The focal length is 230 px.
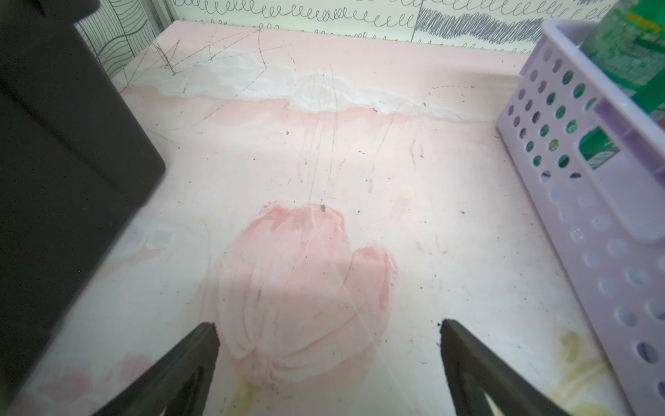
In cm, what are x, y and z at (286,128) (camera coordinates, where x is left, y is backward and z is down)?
(4.0, -22.6, -6.7)

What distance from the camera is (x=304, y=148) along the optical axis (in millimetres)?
212

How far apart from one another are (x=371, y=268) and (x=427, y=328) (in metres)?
0.045

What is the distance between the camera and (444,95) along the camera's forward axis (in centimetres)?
26.5

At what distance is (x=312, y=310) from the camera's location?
0.459 feet

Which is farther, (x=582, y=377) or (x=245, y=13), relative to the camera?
(x=245, y=13)

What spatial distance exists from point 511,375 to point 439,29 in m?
0.422

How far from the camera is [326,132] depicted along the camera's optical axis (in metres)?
0.225

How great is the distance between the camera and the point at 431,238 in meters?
0.168

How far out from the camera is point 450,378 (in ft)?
0.294

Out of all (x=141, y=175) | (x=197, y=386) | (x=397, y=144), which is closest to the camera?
(x=197, y=386)

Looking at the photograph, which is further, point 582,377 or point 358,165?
point 358,165

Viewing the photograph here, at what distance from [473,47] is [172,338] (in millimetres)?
491

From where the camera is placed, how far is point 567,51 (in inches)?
6.06

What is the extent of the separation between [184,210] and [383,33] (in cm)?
36.9

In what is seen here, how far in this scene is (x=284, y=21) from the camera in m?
0.366

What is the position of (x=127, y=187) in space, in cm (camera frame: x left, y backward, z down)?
(13.4, -15.6, -1.0)

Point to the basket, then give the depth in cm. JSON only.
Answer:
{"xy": [593, 223], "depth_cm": 13.7}
